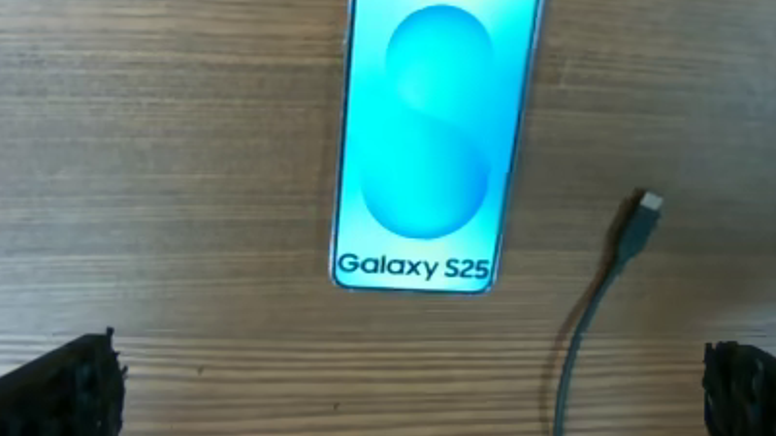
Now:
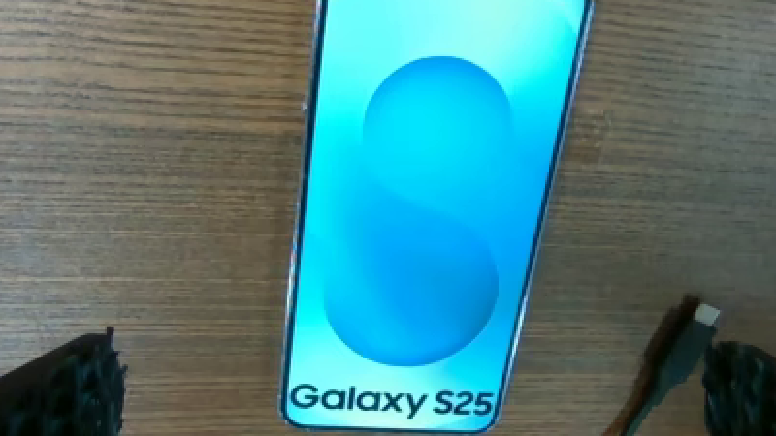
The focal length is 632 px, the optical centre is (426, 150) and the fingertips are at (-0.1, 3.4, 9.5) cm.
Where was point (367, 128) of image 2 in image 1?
[388, 60]
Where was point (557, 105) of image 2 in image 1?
[525, 40]
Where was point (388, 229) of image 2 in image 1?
[407, 134]
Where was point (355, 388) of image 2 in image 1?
[386, 256]
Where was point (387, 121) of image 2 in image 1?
[402, 54]
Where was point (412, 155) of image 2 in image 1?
[421, 79]
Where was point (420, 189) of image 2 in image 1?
[429, 104]
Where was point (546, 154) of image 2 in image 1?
[518, 77]
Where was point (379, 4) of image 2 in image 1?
out of view
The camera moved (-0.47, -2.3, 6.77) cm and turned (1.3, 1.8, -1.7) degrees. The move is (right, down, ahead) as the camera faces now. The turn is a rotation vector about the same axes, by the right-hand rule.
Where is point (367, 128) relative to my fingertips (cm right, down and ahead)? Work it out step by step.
Match in image 1: (388, 60)
Lens distortion: small
With the camera's turn undone = (388, 60) rotated by (-1.3, -1.8, 1.7) degrees = (371, 73)
Shift in y = 73 - 128 = -55 px
Pixels from centre = 73 - 150 = -77 px
Depth = (focal length · move down - pixels from centre · move ahead) / shift = (632 · (-2.3) - (-77) · 6.77) / (-55) = (-1453.6 - (-521.29)) / (-55) = -932.31 / (-55) = 17.0 cm
Right of the camera = (x - centre x) · depth / focal length = (367 - 426) · 17.0 / 632 = -1.6 cm
Down from the camera = (y - centre y) · depth / focal length = (128 - 150) · 17.0 / 632 = -0.6 cm
Offset = (right, down, depth) - fingertips = (-1.6, -0.6, 17.0) - (-0.1, 3.4, 9.5) = (-1.5, -4.0, 7.5) cm
Between the fingers? no
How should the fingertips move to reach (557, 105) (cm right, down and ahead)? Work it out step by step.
Match in image 1: (525, 40)
Lens distortion: small
With the camera's turn undone = (525, 40) rotated by (-1.3, -1.8, 1.7) degrees = (507, 58)
Shift in x = 507 - 557 = -50 px
Pixels from centre = 507 - 426 = 81 px
Depth = (focal length · move right - pixels from centre · move ahead) / shift = (632 · (-0.47) - 81 · 6.77) / (-50) = (-297.04 - 548.37) / (-50) = -845.41 / (-50) = 16.9 cm
Right of the camera = (x - centre x) · depth / focal length = (557 - 426) · 16.9 / 632 = 3.5 cm
Down from the camera = (y - centre y) · depth / focal length = (105 - 150) · 16.9 / 632 = -1.2 cm
Offset = (right, down, depth) - fingertips = (3.5, -1.2, 16.9) - (-0.1, 3.4, 9.5) = (3.6, -4.6, 7.4) cm
Between the fingers? no
